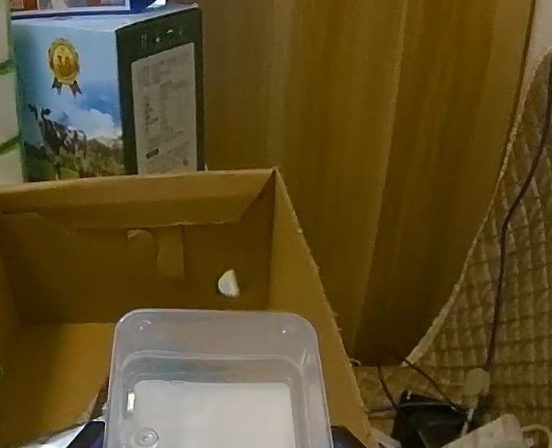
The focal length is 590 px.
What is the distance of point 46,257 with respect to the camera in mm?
420

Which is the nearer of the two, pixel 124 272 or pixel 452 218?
pixel 124 272

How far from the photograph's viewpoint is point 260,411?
0.415 ft

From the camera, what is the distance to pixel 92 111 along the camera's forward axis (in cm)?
54.5

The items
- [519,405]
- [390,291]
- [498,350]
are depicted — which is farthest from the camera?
[390,291]

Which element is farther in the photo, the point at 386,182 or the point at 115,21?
the point at 386,182

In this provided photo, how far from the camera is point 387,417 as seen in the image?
0.77 meters

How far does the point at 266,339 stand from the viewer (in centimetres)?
14.4

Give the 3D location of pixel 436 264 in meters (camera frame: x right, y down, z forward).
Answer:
(0.261, 0.061, 0.954)

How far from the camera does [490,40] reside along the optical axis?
774mm

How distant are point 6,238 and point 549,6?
725 millimetres

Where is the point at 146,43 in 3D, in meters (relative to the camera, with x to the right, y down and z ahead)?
(-0.115, -0.168, 0.530)

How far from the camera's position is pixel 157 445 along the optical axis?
116 mm

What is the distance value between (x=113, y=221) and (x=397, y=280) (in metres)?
0.62

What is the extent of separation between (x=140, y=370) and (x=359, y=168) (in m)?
0.72

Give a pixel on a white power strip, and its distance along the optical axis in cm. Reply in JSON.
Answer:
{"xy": [492, 437], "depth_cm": 64.9}

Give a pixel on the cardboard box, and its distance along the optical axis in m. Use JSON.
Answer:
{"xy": [131, 253], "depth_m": 0.429}

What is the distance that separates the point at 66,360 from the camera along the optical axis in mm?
422

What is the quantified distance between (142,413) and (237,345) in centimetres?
3.0
